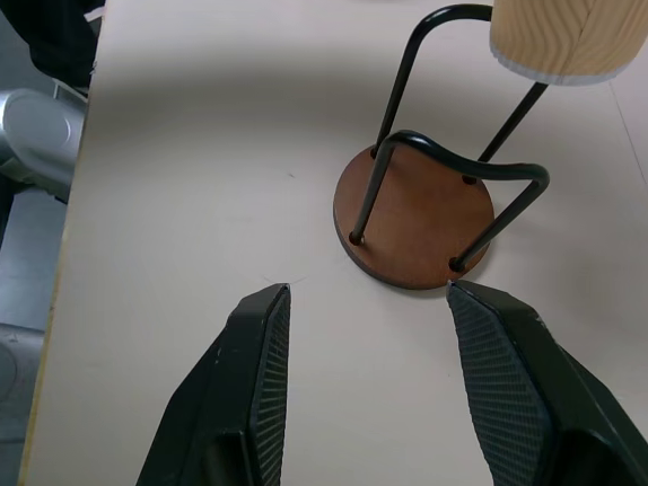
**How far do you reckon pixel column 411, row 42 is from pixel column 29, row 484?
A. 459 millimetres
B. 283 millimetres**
B. 283 millimetres

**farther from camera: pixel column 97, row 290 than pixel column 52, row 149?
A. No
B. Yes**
A. No

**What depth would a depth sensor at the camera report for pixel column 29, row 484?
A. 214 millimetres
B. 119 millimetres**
A. 214 millimetres

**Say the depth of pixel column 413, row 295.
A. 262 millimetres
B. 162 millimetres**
A. 262 millimetres

